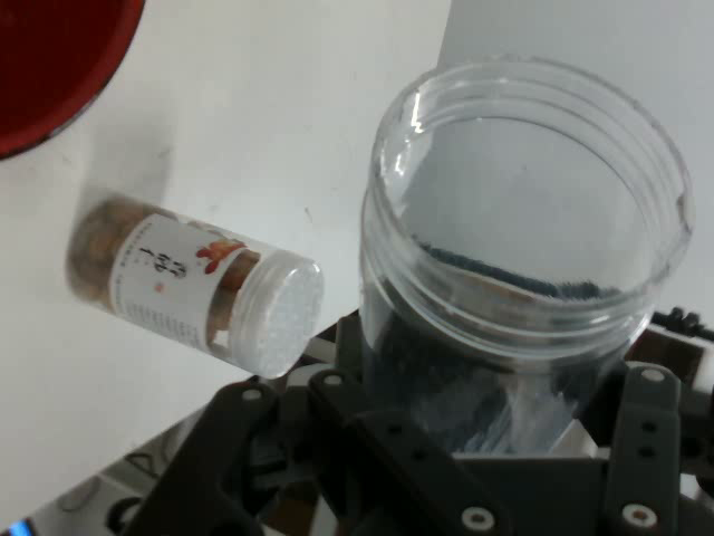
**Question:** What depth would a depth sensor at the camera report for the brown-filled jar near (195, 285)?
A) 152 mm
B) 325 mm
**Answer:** B) 325 mm

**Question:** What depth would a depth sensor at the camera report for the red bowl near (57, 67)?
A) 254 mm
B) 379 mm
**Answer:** A) 254 mm

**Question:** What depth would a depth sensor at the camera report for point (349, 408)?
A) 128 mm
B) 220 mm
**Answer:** A) 128 mm

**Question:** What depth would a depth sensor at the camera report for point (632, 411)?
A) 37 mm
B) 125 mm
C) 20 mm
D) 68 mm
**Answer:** B) 125 mm

